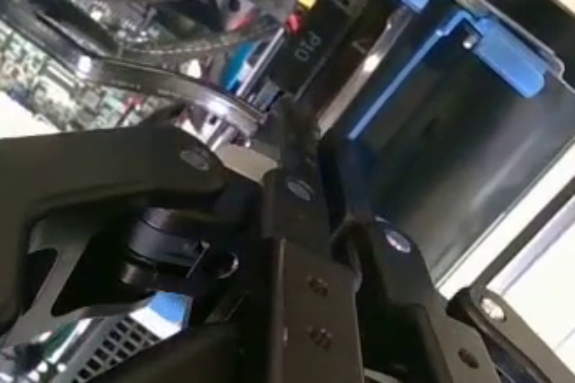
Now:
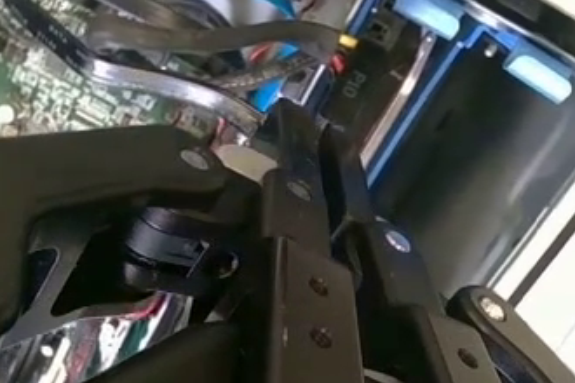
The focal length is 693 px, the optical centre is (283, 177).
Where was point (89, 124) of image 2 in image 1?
[62, 85]
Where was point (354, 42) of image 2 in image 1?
[313, 1]
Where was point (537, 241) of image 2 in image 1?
[486, 247]
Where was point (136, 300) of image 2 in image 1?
on the gripper
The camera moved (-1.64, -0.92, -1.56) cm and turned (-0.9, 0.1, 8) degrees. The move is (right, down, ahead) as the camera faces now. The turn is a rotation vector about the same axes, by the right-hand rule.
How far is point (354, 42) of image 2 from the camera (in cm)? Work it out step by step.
Same point in image 1: (313, 1)
Lens distortion: small
Corrected for the turn = (313, 1) rotated by (0.9, -0.1, -8) degrees = (286, -13)
Disparity in x = 286 - 354 = -68 px
Pixels from centre = 286 - 283 = 3 px
Depth = (focal length * move right - pixels from centre * move ahead) / disparity = (693 * (-1.64) - 3 * (-1.56)) / (-68) = (-1136.52 - (-4.68)) / (-68) = -1131.84 / (-68) = 16.6 cm
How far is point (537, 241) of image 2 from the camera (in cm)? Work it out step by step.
Same point in image 1: (486, 247)
Lens distortion: small
Corrected for the turn = (486, 247) rotated by (0.9, -0.1, -8) degrees = (491, 207)
Disparity in x = 491 - 537 = -46 px
Pixels from centre = 491 - 283 = 208 px
Depth = (focal length * move right - pixels from centre * move ahead) / disparity = (693 * (-1.64) - 208 * (-1.56)) / (-46) = (-1136.52 - (-324.48)) / (-46) = -812.04 / (-46) = 17.7 cm
